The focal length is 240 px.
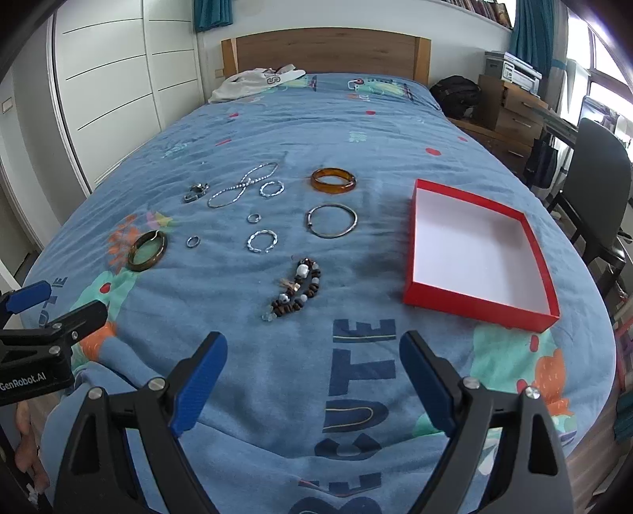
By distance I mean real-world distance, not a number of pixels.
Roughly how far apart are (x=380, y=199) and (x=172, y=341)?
0.335 meters

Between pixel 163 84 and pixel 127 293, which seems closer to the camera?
pixel 127 293

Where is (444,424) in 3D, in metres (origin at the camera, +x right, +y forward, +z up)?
(0.044, 0.059, -0.053)

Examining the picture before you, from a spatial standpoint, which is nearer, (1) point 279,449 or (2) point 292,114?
(1) point 279,449

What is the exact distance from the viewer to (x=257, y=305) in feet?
0.799

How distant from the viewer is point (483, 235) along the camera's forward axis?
30.4 centimetres

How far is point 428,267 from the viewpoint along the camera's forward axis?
0.272m

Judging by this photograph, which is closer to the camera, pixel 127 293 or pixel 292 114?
pixel 127 293

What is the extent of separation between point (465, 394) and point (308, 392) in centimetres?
15.0

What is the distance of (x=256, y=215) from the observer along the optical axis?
34.4 cm

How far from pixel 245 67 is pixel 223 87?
401mm

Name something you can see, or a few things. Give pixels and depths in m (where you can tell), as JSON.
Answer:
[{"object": "amber bangle", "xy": [333, 181]}, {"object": "small ring", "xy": [193, 241]}, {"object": "beaded bracelet", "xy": [299, 289]}, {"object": "thin silver bangle", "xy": [332, 220]}, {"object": "looped chain", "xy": [241, 185]}, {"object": "open red box", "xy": [473, 314], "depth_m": 0.212}]

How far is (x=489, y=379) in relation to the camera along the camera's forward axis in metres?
0.173

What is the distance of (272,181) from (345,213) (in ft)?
0.499

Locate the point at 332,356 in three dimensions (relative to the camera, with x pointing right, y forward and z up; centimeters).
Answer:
(1.7, 20.5, -8.0)

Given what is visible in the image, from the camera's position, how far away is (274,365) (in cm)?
20.0

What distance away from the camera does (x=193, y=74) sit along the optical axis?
1338mm

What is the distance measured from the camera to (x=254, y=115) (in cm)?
75.6
